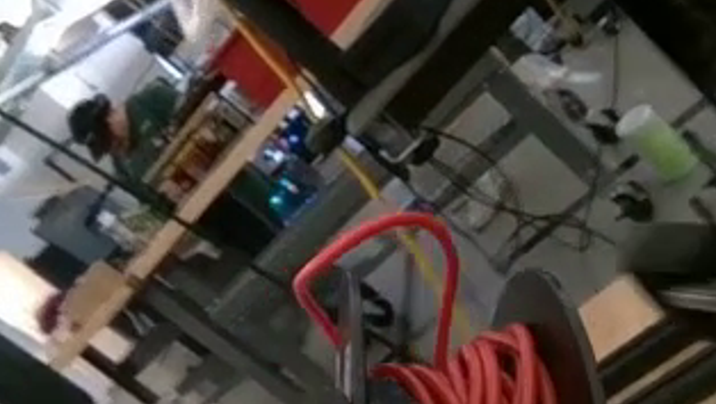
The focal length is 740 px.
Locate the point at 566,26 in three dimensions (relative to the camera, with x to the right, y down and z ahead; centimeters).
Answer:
(88.5, -74.2, 336.2)

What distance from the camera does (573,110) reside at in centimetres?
223.4

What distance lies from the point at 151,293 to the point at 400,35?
1851 mm

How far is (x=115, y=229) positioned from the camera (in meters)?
2.438

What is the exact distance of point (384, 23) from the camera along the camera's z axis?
32.59 inches

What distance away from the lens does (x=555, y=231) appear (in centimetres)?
233.0

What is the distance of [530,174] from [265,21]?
1.743 metres

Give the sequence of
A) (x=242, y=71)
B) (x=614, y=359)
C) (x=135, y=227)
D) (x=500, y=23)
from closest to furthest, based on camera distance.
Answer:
(x=614, y=359) → (x=500, y=23) → (x=242, y=71) → (x=135, y=227)

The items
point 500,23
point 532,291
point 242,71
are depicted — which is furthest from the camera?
point 242,71

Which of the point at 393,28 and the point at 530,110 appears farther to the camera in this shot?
the point at 530,110

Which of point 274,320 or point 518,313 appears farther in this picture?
point 274,320

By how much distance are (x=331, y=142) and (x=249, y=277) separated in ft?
5.229

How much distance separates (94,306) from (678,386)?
7.622 ft

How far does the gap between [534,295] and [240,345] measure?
2.470 metres

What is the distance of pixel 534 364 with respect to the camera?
4.59 inches

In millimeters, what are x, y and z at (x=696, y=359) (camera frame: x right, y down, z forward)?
(227, 107, 508)

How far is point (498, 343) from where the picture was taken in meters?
0.122

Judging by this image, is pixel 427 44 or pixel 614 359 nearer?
pixel 614 359

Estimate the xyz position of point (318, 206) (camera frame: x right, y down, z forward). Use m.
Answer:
(-0.126, 0.017, 2.282)

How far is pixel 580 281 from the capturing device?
6.916 ft

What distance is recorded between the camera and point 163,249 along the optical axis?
2355 mm

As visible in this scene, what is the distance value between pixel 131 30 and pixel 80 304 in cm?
298.9

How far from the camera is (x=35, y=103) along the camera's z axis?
4.824 m
